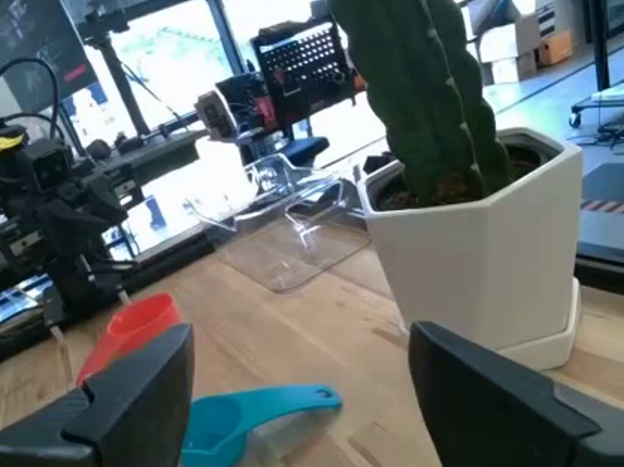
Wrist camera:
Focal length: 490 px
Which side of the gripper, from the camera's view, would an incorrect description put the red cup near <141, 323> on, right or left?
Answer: right
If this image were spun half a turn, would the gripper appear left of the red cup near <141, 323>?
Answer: yes
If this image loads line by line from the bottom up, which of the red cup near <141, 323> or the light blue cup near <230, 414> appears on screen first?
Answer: the light blue cup
